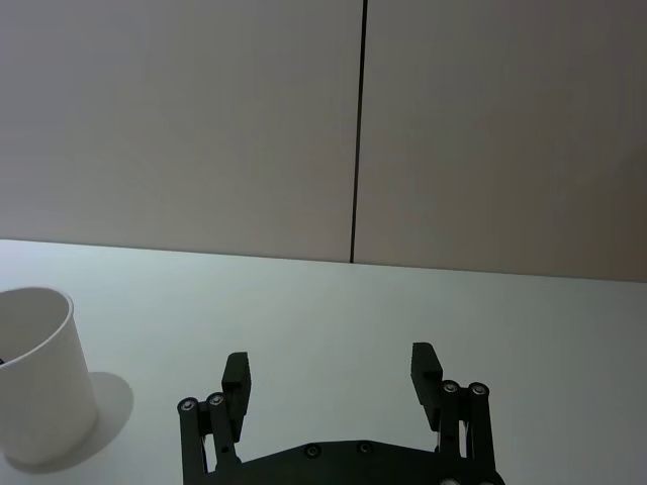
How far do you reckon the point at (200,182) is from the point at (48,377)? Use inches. Just about 12.5 inches.
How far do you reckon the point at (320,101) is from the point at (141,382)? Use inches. Just about 14.8 inches.
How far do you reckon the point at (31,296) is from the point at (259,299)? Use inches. Just about 9.8 inches.
